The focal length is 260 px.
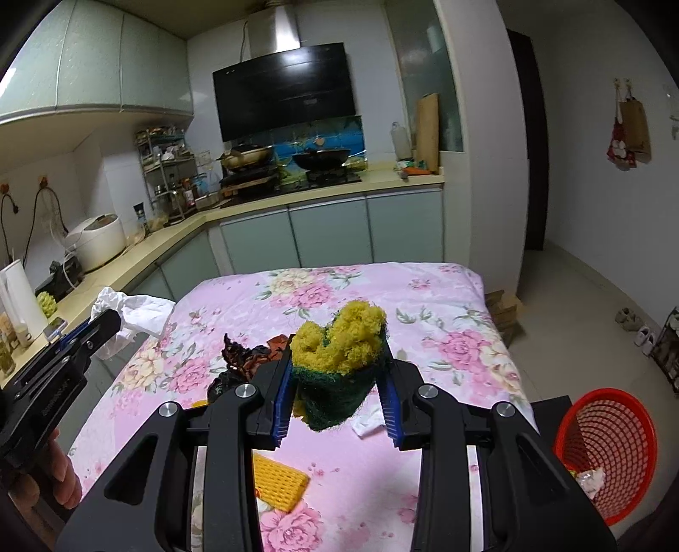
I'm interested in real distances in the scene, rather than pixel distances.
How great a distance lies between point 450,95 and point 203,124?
1.531 metres

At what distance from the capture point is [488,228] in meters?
0.950

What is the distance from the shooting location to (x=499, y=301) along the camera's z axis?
1.070 metres

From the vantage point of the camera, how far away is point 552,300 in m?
1.279

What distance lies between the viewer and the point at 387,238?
4.124 feet

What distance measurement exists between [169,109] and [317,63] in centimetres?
92.7

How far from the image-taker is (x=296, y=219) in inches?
47.20

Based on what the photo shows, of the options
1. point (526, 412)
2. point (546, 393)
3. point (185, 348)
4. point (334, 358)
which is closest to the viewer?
point (334, 358)

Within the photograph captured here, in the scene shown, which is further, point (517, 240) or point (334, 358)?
point (517, 240)

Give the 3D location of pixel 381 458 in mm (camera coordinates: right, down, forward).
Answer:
(44, 181, 215)

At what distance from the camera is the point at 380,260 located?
130.9 centimetres

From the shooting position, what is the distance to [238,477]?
41 millimetres

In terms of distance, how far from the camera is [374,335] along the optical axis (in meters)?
0.082

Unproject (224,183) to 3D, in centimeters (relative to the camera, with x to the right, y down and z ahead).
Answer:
(-60.6, -51.3, 124.5)

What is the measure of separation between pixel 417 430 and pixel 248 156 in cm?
142.8

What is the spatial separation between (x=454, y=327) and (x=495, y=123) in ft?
2.922

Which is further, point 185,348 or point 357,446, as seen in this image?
point 185,348

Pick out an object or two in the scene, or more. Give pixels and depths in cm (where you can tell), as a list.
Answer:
- red mesh basket [607, 450]
- dark crumpled wrapper [242, 361]
- small white scrap [367, 425]: 24.7 cm
- tissue [136, 314]: 14.5 cm
